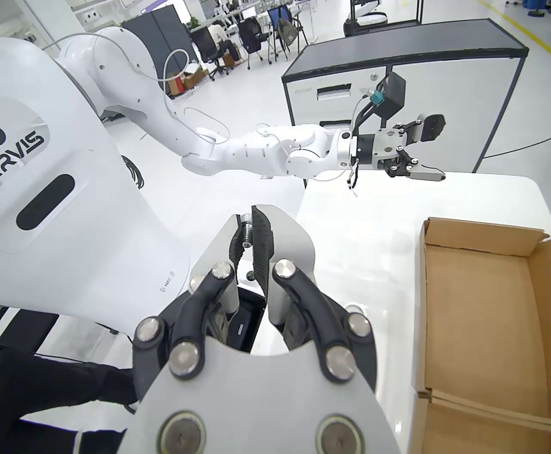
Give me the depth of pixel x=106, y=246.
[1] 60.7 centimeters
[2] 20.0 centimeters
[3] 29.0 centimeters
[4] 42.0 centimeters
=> [3] 29.0 centimeters
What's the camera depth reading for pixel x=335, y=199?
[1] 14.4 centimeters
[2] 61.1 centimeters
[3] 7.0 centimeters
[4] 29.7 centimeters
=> [2] 61.1 centimeters
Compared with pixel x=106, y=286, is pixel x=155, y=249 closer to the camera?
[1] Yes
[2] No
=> [2] No
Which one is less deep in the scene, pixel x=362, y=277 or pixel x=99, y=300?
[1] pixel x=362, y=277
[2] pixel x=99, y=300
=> [2] pixel x=99, y=300
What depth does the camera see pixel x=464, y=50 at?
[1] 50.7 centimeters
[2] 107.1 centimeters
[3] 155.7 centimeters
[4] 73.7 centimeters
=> [1] 50.7 centimeters
